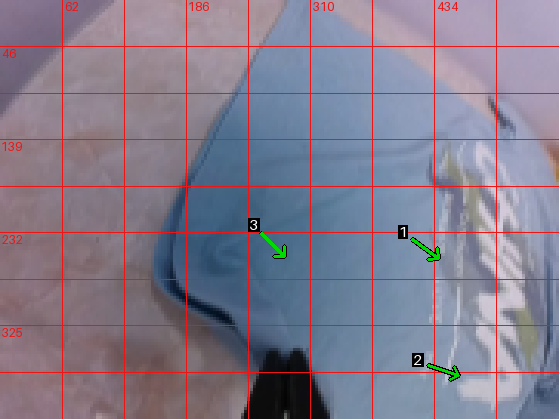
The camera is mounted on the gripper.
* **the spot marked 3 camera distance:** 21.5 centimeters
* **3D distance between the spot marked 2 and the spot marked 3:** 20.3 centimeters
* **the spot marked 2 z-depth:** 22.4 centimeters
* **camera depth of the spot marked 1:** 25.9 centimeters
